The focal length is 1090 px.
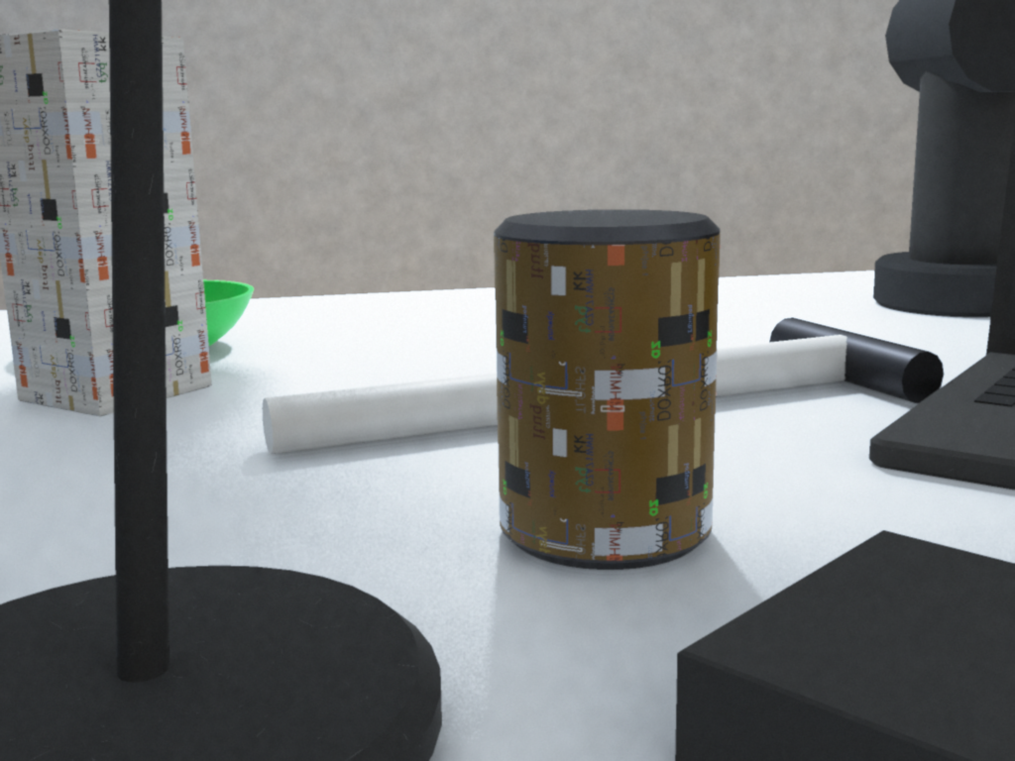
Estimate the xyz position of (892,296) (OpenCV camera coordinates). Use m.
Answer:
(0.284, -0.062, 0.806)

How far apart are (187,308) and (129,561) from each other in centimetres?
36.0

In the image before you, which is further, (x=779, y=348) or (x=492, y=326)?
(x=492, y=326)

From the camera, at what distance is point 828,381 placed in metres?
0.59

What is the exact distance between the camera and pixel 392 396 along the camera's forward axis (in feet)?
1.60

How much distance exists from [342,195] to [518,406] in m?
3.38

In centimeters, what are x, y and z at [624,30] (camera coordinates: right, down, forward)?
(38.5, -114.8, 357.9)

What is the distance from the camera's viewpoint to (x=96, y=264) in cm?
53.8

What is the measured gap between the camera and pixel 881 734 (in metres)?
0.20

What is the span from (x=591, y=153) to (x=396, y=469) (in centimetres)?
331.8

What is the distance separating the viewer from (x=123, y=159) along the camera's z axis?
0.25 metres

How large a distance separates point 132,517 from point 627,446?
15.2cm

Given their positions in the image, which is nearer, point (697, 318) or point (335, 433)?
point (697, 318)

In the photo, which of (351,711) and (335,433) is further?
(335,433)

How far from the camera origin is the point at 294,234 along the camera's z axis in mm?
3648

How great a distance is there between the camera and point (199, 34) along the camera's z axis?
11.424 feet

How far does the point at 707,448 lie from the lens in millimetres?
357

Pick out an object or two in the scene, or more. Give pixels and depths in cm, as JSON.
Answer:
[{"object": "can", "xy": [607, 383], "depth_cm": 33.4}]
